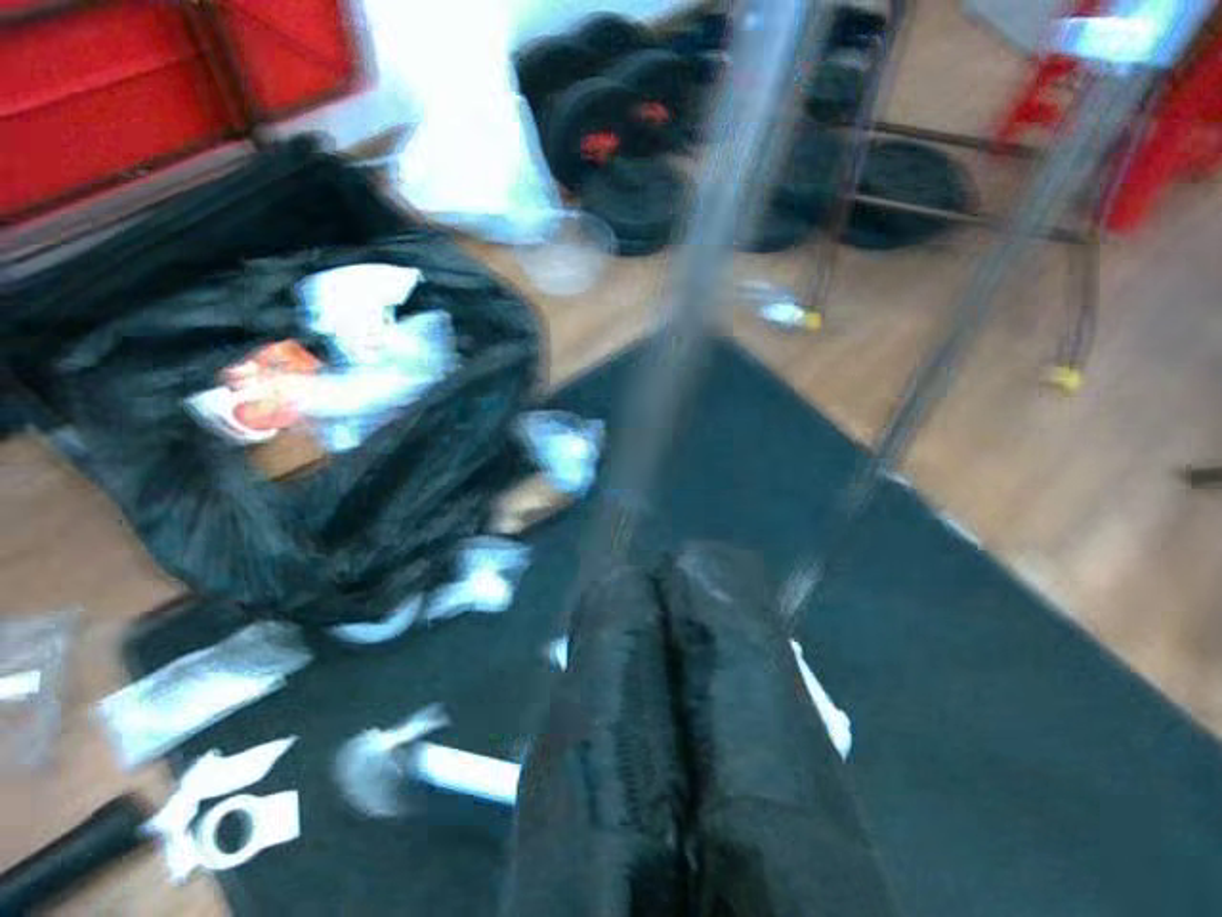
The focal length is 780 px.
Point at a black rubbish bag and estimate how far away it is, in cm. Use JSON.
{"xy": [134, 325], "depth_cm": 89.0}
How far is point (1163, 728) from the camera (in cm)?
91.8
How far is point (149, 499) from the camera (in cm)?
75.0
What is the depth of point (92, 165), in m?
1.053
